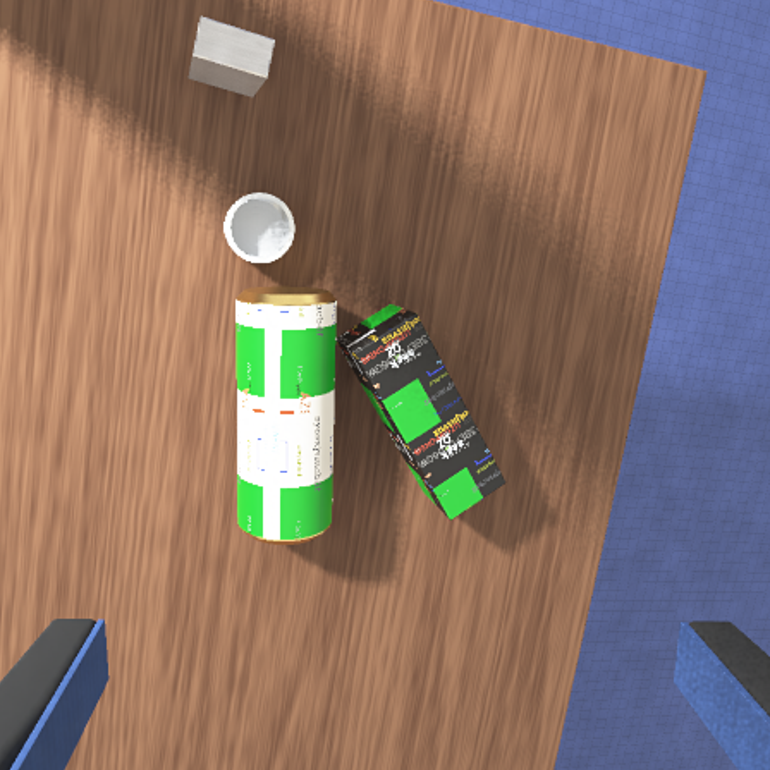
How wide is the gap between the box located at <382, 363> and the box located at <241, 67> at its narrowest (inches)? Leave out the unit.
5.4
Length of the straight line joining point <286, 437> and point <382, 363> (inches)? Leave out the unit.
2.5
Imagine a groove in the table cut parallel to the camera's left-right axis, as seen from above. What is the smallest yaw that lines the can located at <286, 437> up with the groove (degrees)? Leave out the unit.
88
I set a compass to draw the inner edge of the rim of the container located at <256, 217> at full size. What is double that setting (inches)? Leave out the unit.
1.2
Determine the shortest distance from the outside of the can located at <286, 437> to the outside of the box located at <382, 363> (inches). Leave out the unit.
0.3
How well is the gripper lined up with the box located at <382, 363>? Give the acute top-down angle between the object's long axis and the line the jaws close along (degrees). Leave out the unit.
60
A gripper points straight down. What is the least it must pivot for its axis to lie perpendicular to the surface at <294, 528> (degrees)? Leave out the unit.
1
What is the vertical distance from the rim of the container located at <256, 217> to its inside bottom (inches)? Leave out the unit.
0.6
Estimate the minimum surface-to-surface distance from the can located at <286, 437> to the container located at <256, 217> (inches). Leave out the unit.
0.5
